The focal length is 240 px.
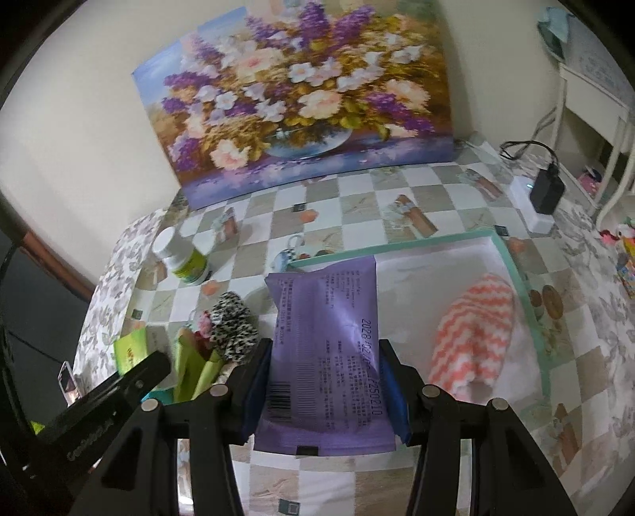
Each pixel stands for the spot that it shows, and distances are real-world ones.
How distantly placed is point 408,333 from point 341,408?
0.193 meters

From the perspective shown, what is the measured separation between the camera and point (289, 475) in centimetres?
20.4

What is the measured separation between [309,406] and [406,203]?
1.144 ft

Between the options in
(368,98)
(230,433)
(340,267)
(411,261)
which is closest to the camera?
(230,433)

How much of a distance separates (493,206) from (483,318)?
22.7cm

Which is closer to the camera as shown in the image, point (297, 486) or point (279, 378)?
point (279, 378)

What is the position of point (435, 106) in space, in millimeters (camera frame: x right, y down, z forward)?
(205, -313, 323)

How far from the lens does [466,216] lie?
12.57 inches

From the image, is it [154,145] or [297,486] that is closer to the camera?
[297,486]

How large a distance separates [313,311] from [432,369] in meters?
0.167

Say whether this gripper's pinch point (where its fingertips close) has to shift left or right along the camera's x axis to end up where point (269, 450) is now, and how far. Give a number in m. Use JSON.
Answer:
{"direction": "left", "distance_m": 0.024}

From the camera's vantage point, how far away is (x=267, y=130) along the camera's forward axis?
0.385 metres

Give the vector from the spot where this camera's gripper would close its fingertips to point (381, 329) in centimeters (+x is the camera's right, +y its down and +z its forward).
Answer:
(6.8, 2.1, 14.1)

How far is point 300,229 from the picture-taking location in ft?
1.264

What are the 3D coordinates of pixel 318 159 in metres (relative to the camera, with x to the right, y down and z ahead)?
(-0.005, -0.228, 0.425)

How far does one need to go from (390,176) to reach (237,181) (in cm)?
30.7

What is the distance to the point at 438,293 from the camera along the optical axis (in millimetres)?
273

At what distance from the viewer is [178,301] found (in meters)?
0.377

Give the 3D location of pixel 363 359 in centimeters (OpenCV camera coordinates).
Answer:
(1.8, 3.4, 9.9)

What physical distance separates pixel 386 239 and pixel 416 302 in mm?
106

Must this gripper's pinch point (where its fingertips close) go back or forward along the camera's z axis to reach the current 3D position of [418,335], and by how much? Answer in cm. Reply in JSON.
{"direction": "forward", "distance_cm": 12.6}

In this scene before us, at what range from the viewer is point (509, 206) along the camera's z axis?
1.021 ft

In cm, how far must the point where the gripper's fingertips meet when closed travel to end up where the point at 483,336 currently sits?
18.0

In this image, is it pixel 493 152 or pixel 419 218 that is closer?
pixel 419 218

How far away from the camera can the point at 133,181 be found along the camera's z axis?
0.518 metres

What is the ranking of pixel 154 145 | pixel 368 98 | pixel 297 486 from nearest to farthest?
pixel 297 486, pixel 368 98, pixel 154 145

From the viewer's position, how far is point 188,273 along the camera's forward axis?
35.1cm
